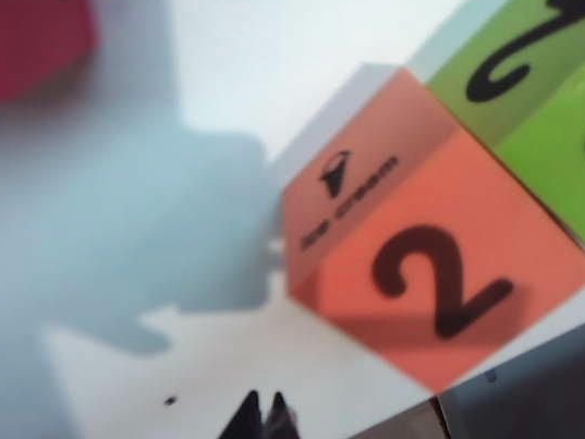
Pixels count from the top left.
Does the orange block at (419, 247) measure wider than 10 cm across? No
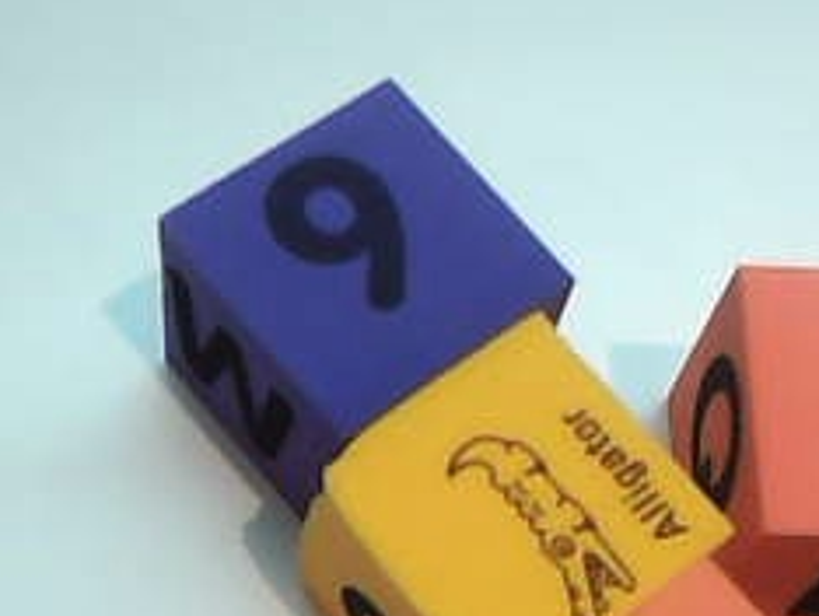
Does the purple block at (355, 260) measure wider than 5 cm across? Yes
